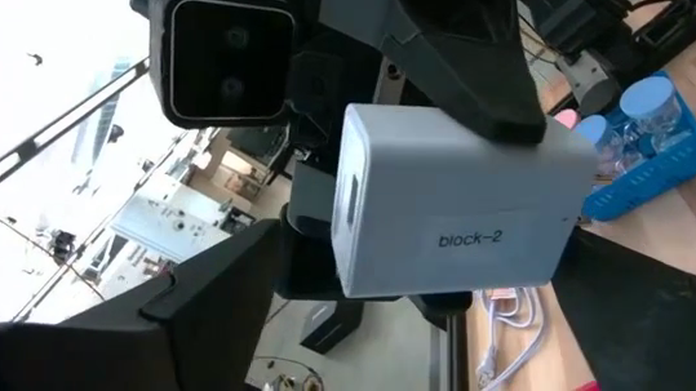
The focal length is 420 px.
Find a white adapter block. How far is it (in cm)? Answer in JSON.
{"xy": [446, 203], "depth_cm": 8.7}
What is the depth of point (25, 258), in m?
3.559
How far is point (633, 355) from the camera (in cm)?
7.6
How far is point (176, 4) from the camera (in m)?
0.139
